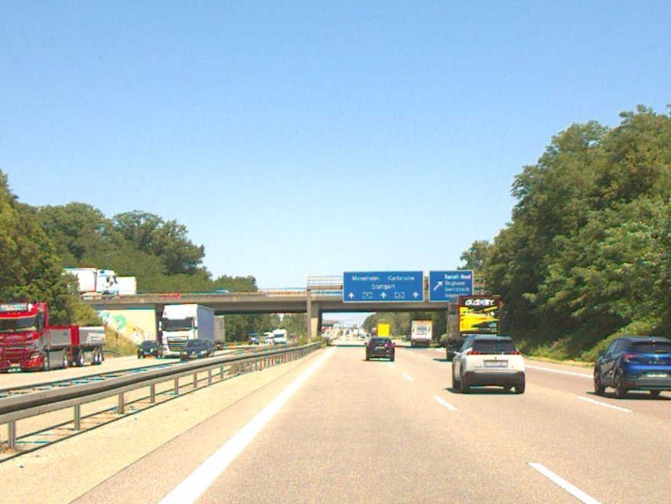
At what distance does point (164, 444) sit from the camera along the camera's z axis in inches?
699

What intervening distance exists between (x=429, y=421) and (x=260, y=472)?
353 inches

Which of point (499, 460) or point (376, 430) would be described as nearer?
point (499, 460)

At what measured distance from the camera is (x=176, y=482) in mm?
13164

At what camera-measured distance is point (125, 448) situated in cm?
1730

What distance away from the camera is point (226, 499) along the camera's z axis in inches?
464

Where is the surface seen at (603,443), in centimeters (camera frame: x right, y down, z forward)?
(406, 275, 1849)

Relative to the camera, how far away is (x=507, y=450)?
56.1 feet

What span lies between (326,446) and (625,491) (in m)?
5.84

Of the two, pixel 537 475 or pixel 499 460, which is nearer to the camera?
pixel 537 475

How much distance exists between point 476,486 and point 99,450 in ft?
20.3

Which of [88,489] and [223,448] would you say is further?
[223,448]

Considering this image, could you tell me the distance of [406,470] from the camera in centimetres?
1431

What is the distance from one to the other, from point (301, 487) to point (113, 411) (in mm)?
13907

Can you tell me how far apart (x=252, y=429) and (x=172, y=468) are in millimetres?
6167

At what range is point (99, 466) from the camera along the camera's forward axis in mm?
14831

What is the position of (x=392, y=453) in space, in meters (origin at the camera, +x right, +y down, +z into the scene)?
(0.78, 2.59, 16.52)

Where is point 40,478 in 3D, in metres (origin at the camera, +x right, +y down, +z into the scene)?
(-3.24, 2.37, 13.61)

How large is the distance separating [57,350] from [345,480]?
57.4 meters

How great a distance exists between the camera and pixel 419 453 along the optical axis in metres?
16.5

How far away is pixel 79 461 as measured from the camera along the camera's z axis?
15.5m

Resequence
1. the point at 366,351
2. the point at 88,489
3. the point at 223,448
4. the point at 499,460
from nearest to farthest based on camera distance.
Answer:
the point at 88,489 < the point at 499,460 < the point at 223,448 < the point at 366,351

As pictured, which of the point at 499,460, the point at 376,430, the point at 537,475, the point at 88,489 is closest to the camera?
the point at 88,489
